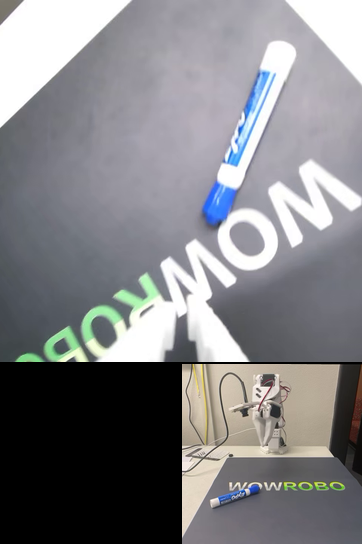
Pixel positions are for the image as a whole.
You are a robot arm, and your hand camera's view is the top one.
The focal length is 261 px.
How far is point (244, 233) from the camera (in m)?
0.182
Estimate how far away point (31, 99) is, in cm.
22.4
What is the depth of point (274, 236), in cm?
17.7
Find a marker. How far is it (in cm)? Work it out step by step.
Location: (247, 135)
Endpoints: (211, 225), (285, 42)
Apparent span = √((285 − 211)² + (225 − 42)²) = 197 px
True span ≈ 12.4 cm
Depth = focal length × true span ÷ apparent span = 261 × 12.4 ÷ 197 = 16.4 cm
